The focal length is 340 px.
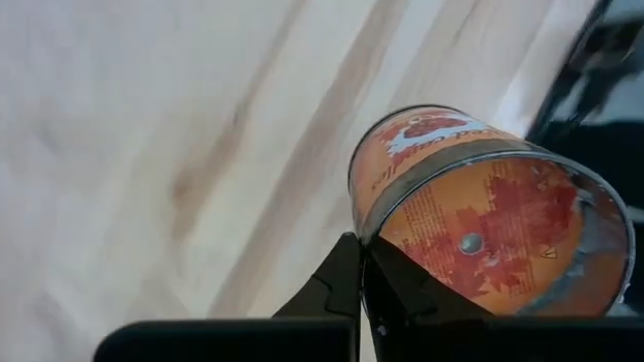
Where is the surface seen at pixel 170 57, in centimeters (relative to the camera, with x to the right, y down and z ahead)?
(-8.6, -7.0, 19.0)

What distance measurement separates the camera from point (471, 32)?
0.257 m

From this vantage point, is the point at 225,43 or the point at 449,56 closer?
the point at 225,43

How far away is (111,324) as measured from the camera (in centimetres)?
20.3

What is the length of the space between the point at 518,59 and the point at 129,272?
0.330 metres

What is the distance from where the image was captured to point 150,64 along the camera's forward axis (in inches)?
7.38

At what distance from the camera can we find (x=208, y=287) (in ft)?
0.720

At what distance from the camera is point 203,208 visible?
0.210 meters

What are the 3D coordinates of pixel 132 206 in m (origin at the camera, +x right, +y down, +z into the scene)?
(-0.111, 0.015, 0.196)

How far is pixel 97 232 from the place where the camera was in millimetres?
192

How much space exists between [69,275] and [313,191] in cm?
15.3

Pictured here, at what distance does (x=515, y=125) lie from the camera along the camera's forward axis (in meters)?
0.288

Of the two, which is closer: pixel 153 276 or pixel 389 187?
pixel 389 187

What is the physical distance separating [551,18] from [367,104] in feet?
0.618

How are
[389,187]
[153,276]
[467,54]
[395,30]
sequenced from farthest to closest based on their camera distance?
[467,54] > [395,30] > [153,276] > [389,187]

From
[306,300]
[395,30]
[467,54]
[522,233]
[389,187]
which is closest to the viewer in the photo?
[306,300]

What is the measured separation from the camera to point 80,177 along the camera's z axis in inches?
7.27

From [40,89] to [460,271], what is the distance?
0.723 feet

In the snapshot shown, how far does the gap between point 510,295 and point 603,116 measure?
0.848 feet

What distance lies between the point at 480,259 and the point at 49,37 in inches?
9.05

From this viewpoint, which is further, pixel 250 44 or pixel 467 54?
pixel 467 54

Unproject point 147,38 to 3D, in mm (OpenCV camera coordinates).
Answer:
(-97, -78, 185)

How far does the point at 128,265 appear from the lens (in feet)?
0.658
